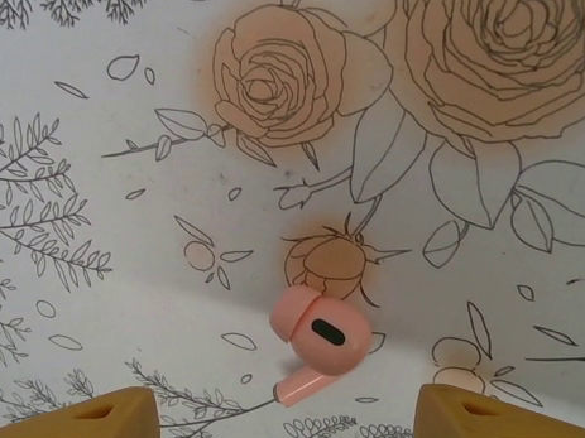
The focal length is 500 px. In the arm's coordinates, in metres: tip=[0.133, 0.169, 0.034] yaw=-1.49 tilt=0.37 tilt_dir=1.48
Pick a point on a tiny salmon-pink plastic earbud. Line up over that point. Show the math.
Tiny salmon-pink plastic earbud: at (329, 335)
Spot straight below the gripper: (313, 361)
Offset right in the picture ≈ 0.004 m
Offset up in the picture ≈ 0.007 m
Picture right, in the arm's axes = (cos(yaw), sin(yaw)) = (cos(-1.49), sin(-1.49)) = (0.081, -0.997)
Picture up, in the arm's axes = (-sin(yaw), cos(yaw)) = (0.997, 0.081)
Move = offset right × picture right + offset up × picture up = 0.004 × (0.081, -0.997) + 0.007 × (0.997, 0.081) = (0.007, -0.003) m
Goal = tip + move = (0.133, 0.169) + (0.007, -0.003) = (0.140, 0.166) m
Length of the move = √(0.007² + (-0.003)²) = 0.008 m
Lined up before the move (within 0.02 m)? 0.008 < 0.02, so yes
